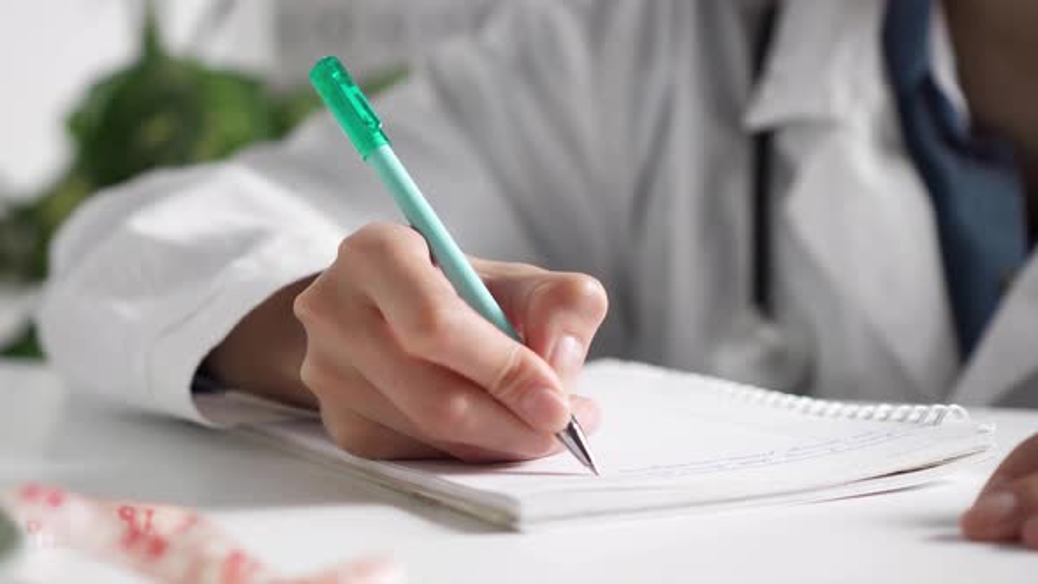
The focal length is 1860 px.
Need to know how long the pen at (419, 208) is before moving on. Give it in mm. Probably 144 millimeters.
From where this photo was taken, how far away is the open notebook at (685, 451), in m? Somewhere near 0.539 meters.
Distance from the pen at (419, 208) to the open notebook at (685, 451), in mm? They're about 104 millimeters apart.
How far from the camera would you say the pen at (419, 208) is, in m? It's roughly 0.537 meters from the lens.
